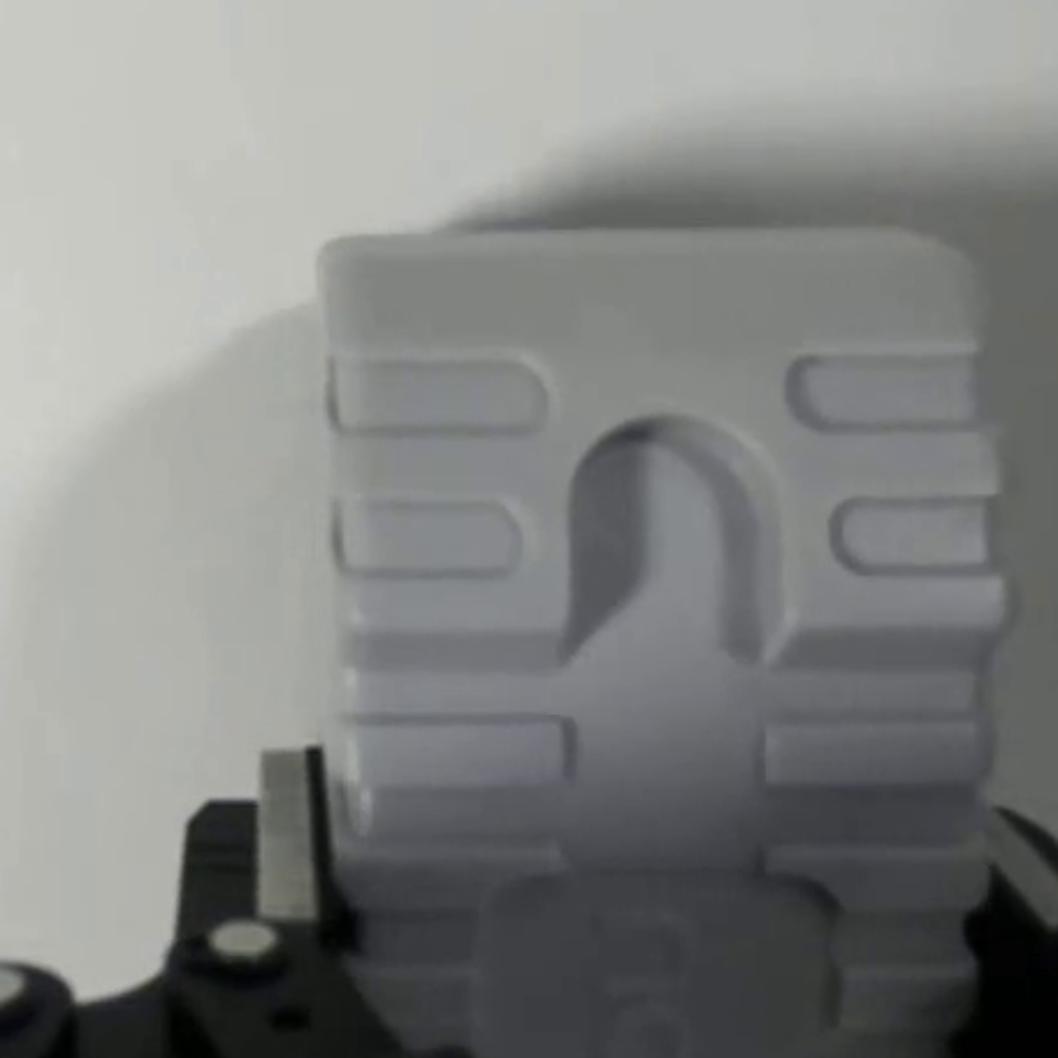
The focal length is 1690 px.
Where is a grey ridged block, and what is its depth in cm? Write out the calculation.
Pixel: (664, 472)
Opposite edges: (339, 720), (984, 713)
Apparent span = √((984 - 339)² + (720 - 713)²) = 645 px
Physical span ≈ 5.0 cm
Depth = focal length · physical span / apparent span = 1690 · 5.0 / 645 = 13.1 cm
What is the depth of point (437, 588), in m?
0.130
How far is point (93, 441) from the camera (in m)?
0.192
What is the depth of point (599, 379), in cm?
13.1
